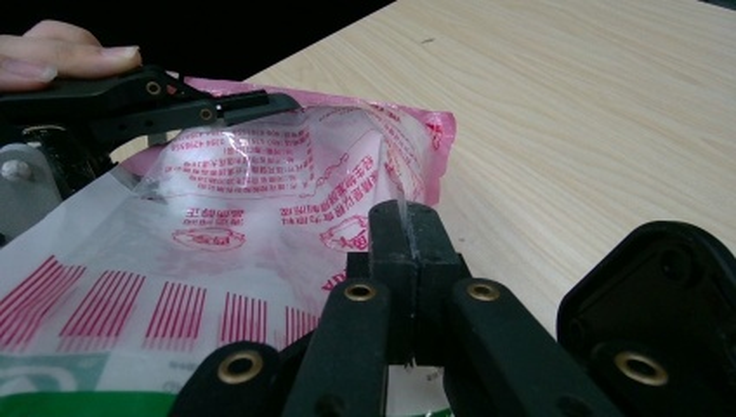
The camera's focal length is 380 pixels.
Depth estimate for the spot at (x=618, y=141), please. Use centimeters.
roughly 29.7 centimeters

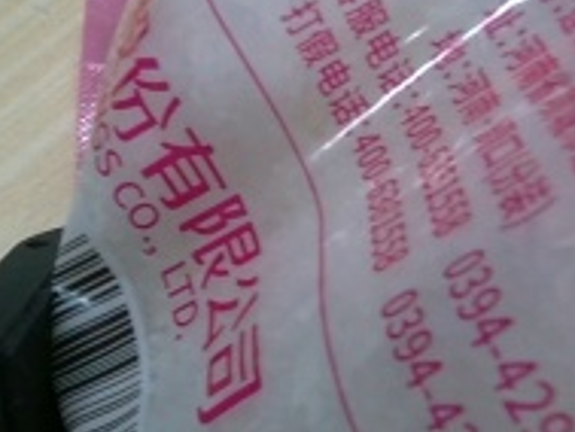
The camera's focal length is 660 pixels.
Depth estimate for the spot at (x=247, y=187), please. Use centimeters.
roughly 7.4 centimeters

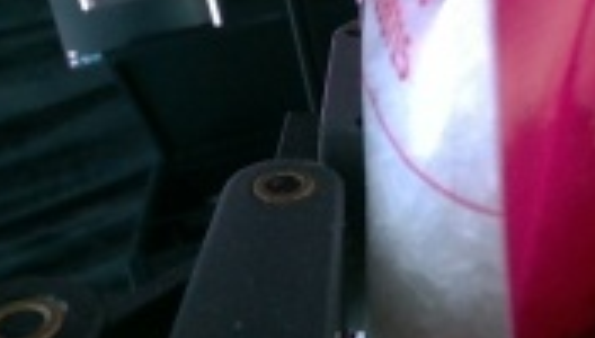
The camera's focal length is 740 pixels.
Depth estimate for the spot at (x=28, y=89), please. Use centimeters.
roughly 308.3 centimeters

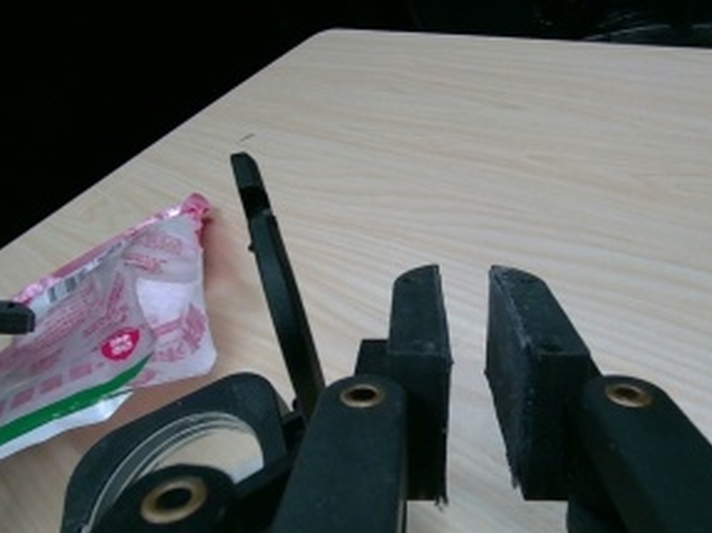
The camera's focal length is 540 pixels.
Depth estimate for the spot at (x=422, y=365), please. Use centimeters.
roughly 7.5 centimeters

